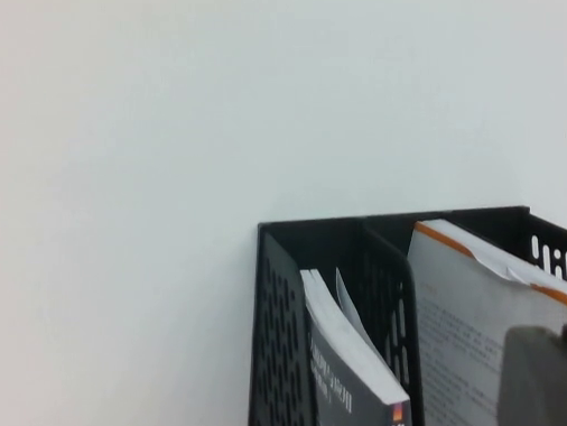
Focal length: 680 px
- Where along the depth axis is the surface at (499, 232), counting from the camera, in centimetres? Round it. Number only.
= 56
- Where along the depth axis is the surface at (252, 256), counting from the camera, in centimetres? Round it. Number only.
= 50
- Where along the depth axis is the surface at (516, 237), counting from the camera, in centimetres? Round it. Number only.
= 57
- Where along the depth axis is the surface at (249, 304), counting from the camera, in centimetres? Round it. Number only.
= 51
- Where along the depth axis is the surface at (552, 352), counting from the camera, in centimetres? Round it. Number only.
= 10
